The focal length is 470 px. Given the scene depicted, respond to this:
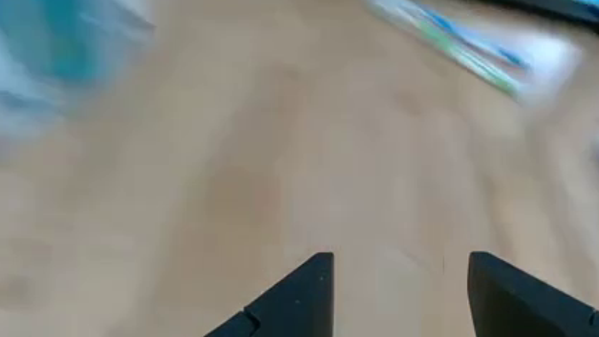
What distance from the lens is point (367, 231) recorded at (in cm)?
27.3

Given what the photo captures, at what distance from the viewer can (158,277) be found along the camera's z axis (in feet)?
0.765

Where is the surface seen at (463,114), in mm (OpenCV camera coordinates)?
(142, -47, 388)

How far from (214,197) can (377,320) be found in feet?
0.385

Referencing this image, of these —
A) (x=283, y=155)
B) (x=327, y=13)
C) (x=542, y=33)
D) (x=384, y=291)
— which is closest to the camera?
(x=384, y=291)

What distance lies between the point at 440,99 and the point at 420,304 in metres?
0.219

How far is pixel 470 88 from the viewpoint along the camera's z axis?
425 mm

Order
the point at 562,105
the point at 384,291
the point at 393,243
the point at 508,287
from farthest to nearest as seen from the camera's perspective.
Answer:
the point at 562,105, the point at 393,243, the point at 384,291, the point at 508,287

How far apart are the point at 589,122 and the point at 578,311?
1.377ft

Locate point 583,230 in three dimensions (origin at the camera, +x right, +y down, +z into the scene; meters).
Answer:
(0.197, 0.043, 0.298)

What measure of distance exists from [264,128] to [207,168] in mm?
58

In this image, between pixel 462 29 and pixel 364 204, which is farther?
pixel 462 29

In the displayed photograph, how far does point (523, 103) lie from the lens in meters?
0.418

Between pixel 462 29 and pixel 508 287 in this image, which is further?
pixel 462 29

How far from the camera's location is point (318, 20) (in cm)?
47.8

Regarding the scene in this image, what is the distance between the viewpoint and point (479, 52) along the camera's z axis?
48.6 centimetres

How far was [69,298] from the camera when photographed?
220 mm

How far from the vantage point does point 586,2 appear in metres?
0.613

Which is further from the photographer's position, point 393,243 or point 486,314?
point 393,243

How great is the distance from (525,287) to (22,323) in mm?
209

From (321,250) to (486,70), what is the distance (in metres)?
0.299

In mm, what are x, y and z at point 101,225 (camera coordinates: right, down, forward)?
(-102, 30, 252)

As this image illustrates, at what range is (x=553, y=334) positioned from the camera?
0.062m
